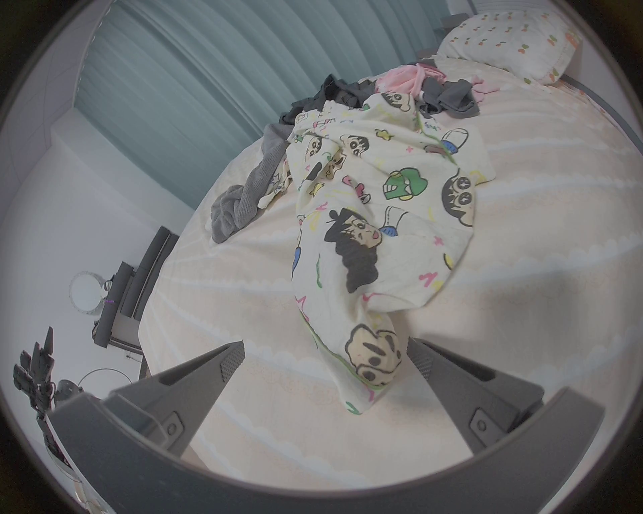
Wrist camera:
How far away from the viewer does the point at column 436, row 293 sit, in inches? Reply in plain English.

4.1 inches from the camera.

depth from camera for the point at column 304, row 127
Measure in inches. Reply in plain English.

9.8 inches from the camera.

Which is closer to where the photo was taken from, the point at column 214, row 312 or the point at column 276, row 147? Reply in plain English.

Looks like the point at column 214, row 312.

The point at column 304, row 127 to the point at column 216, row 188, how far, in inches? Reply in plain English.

About 34.0 inches.

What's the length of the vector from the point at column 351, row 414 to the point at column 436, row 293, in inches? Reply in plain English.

Approximately 4.1 inches.

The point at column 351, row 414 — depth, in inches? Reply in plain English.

About 3.7 inches.

